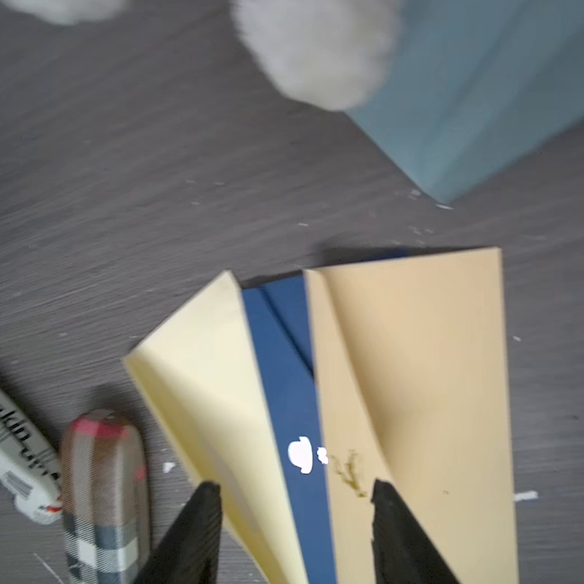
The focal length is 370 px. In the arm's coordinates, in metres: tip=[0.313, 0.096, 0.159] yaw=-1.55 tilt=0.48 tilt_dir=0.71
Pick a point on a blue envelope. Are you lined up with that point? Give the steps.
Blue envelope: at (290, 366)
Where the gripper would land: (378, 351)
Error right in the image ≈ -0.055 m
Error up in the image ≈ -0.013 m
Image right, in the arm's axes = (cos(yaw), sin(yaw)) = (cos(-1.55), sin(-1.55)) = (0.021, -1.000)
Image up, in the arm's axes = (-sin(yaw), cos(yaw)) = (1.000, 0.021)
Move = error right · image right + error up · image up = -0.055 · (0.021, -1.000) + (-0.013) · (1.000, 0.021) = (-0.014, 0.055) m
Target = tip + move = (0.313, 0.096) + (-0.014, 0.055) = (0.299, 0.151) m
Distance to move = √((-0.014)² + 0.055²) = 0.057 m
Lined up (within 0.02 m)? 0.057 ≥ 0.02, so no
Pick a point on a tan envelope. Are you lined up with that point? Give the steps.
Tan envelope: at (424, 382)
Where the gripper would land: (378, 351)
Error right in the image ≈ 0.028 m
Error up in the image ≈ -0.017 m
Image right, in the arm's axes = (cos(yaw), sin(yaw)) = (cos(-1.55), sin(-1.55)) = (0.021, -1.000)
Image up, in the arm's axes = (-sin(yaw), cos(yaw)) = (1.000, 0.021)
Move = error right · image right + error up · image up = 0.028 · (0.021, -1.000) + (-0.017) · (1.000, 0.021) = (-0.016, -0.028) m
Target = tip + move = (0.313, 0.096) + (-0.016, -0.028) = (0.297, 0.068) m
Distance to move = √((-0.016)² + (-0.028)²) = 0.032 m
Lined up (within 0.02 m)? 0.032 ≥ 0.02, so no
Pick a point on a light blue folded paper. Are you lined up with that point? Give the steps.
Light blue folded paper: at (540, 54)
Where the gripper would land: (378, 351)
Error right in the image ≈ 0.079 m
Error up in the image ≈ 0.153 m
Image right, in the arm's axes = (cos(yaw), sin(yaw)) = (cos(-1.55), sin(-1.55)) = (0.021, -1.000)
Image up, in the arm's axes = (-sin(yaw), cos(yaw)) = (1.000, 0.021)
Move = error right · image right + error up · image up = 0.079 · (0.021, -1.000) + 0.153 · (1.000, 0.021) = (0.155, -0.076) m
Target = tip + move = (0.313, 0.096) + (0.155, -0.076) = (0.468, 0.020) m
Distance to move = √(0.155² + (-0.076)²) = 0.173 m
Lined up (within 0.02 m)? 0.173 ≥ 0.02, so no
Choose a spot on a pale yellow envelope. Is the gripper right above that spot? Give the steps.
Pale yellow envelope: at (215, 389)
Where the gripper would land: (378, 351)
Error right in the image ≈ -0.114 m
Error up in the image ≈ -0.036 m
Image right, in the arm's axes = (cos(yaw), sin(yaw)) = (cos(-1.55), sin(-1.55)) = (0.021, -1.000)
Image up, in the arm's axes = (-sin(yaw), cos(yaw)) = (1.000, 0.021)
Move = error right · image right + error up · image up = -0.114 · (0.021, -1.000) + (-0.036) · (1.000, 0.021) = (-0.038, 0.113) m
Target = tip + move = (0.313, 0.096) + (-0.038, 0.113) = (0.275, 0.209) m
Distance to move = √((-0.038)² + 0.113²) = 0.119 m
Lined up (within 0.02 m)? 0.119 ≥ 0.02, so no
